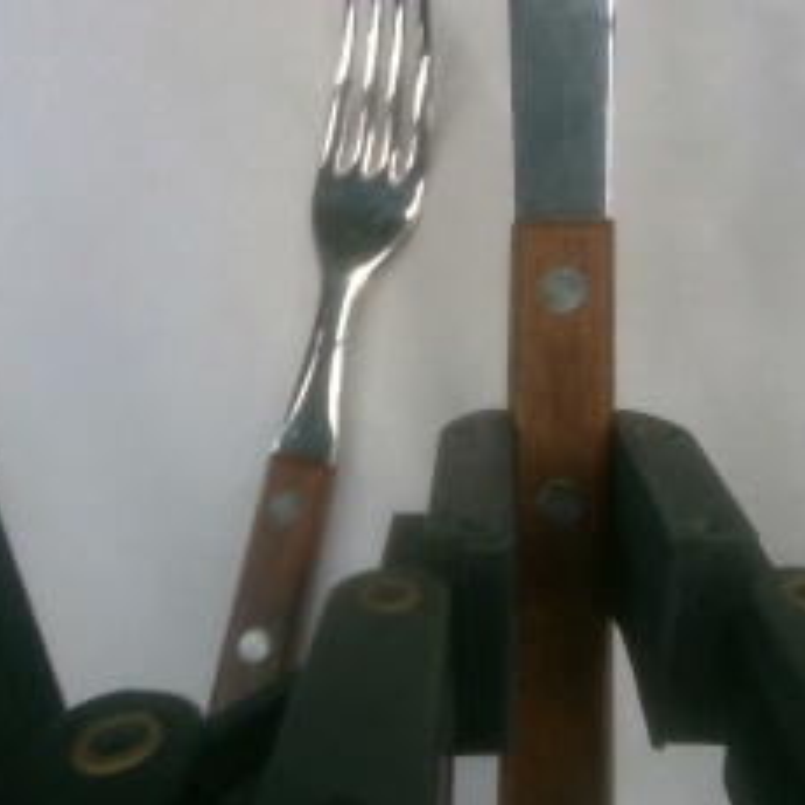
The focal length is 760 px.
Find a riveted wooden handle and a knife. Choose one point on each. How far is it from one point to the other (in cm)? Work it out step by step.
Riveted wooden handle: at (260, 652), depth ≈ 14.9 cm
Knife: at (558, 754), depth ≈ 8.5 cm
Gap across the image ≈ 5.3 cm
Depth gap = 14.9 − 8.5 = 6.4 cm
Total distance = √(gap across the image² + depth gap²) = √(5.3² + 6.4²) = 8.3 cm
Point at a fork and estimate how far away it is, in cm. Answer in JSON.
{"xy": [372, 166], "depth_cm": 17.2}
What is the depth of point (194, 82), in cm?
17.8
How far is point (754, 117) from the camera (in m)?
0.172
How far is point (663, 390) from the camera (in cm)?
16.1
